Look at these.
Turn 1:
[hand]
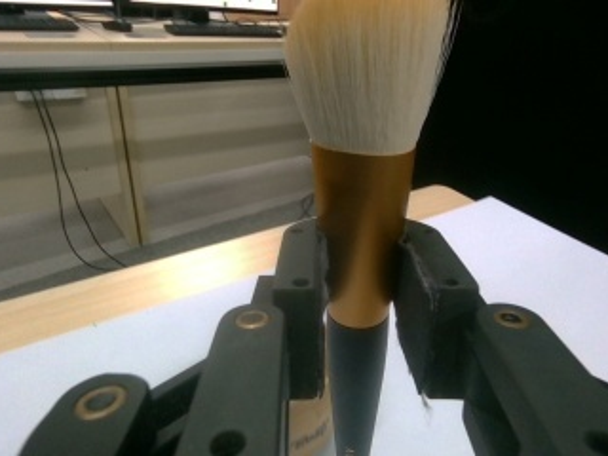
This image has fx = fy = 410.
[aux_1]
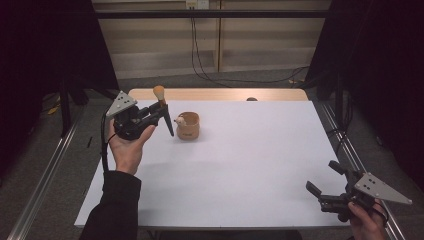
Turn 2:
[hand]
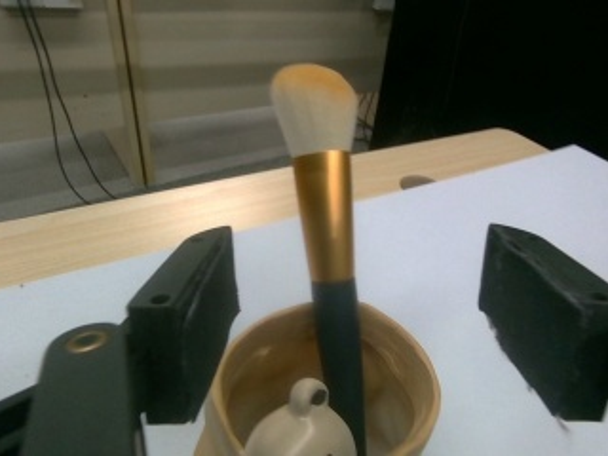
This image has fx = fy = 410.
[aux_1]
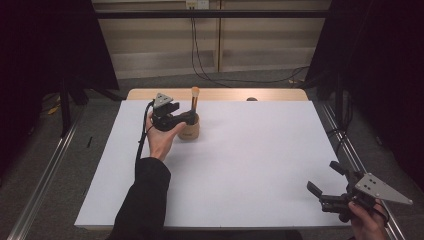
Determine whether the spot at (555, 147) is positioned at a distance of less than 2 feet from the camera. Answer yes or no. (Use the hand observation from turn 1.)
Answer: no
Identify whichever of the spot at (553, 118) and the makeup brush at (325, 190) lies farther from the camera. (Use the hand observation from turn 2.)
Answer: the spot at (553, 118)
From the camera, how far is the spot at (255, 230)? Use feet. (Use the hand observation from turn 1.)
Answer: 6.1 feet
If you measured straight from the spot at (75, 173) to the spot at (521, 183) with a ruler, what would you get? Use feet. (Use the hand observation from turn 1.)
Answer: 4.5 feet
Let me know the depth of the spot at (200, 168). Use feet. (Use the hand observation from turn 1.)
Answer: 5.4 feet
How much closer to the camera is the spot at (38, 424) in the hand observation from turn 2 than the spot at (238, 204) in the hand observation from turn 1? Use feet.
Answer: 6.3 feet
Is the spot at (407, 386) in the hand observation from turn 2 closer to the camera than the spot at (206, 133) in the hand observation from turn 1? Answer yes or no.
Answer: yes
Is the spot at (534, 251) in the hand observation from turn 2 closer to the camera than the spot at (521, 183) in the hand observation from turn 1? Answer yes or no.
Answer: yes
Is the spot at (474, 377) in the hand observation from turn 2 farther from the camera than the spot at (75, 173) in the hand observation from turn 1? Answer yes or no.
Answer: no
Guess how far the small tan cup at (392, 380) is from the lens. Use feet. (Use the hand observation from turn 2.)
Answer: 0.5 feet
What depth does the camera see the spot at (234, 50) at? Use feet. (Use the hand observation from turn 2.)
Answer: 4.6 feet
